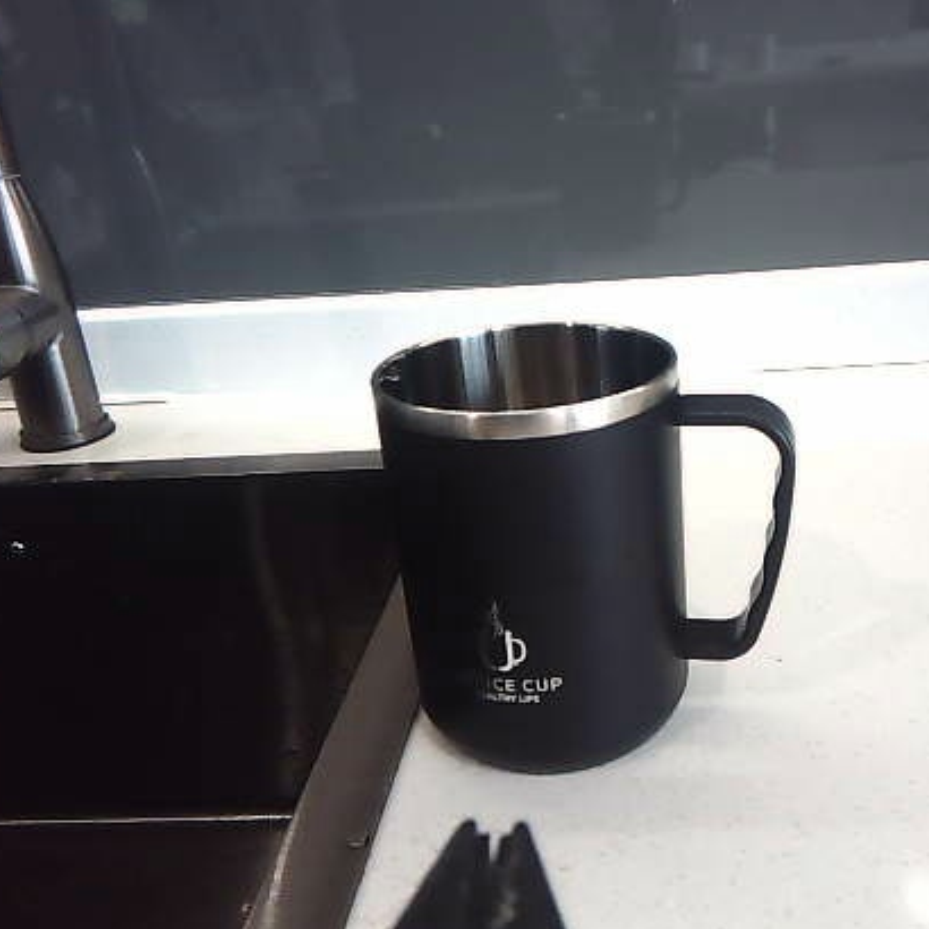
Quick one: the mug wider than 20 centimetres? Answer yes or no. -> No
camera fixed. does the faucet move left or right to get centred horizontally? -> Right
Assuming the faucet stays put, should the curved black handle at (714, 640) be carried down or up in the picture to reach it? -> Up
